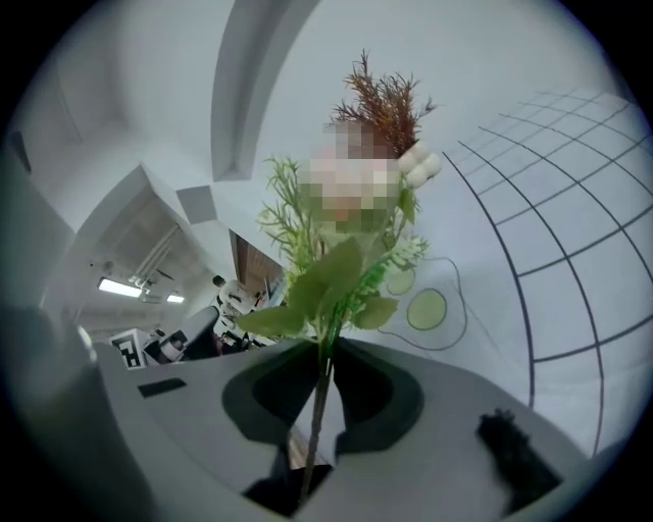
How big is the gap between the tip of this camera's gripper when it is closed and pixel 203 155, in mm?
954

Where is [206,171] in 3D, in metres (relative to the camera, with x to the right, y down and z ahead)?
(-0.671, -0.488, 0.646)

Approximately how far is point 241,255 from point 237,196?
4.925ft

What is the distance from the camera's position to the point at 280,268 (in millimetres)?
1824

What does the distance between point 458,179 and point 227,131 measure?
2.942ft

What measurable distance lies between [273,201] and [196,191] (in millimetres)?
470

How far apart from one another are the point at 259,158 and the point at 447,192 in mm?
823

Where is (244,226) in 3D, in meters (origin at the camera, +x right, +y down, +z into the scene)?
(-0.552, -0.219, 0.924)

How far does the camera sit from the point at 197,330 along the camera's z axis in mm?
170

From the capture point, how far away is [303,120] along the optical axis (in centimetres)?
45.7

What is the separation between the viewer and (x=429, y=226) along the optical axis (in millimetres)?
224

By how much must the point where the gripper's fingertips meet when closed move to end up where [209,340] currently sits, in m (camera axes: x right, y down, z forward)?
(-0.183, 0.075, 0.088)

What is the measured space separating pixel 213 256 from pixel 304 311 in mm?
3266

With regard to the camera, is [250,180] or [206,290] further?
[206,290]

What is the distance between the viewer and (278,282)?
153.2cm

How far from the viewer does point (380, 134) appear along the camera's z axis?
253 mm

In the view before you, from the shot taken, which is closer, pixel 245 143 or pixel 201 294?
pixel 245 143

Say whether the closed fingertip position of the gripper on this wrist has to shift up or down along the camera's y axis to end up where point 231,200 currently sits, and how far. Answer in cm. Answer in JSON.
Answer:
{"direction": "up", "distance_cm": 38.5}

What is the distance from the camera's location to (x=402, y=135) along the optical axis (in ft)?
0.79

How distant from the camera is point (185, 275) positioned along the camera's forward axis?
3571mm

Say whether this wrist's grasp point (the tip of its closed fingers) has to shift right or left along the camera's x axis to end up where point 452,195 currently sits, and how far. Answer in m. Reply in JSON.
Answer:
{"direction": "right", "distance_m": 0.213}

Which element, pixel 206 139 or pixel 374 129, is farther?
pixel 206 139

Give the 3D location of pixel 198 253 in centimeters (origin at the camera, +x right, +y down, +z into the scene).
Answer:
(-333.0, -17.7, 325.3)

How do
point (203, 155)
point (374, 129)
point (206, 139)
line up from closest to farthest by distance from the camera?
point (374, 129)
point (206, 139)
point (203, 155)

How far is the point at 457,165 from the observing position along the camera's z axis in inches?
8.86

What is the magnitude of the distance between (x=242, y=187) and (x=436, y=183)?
93.4 cm

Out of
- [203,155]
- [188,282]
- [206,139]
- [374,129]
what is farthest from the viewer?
[188,282]
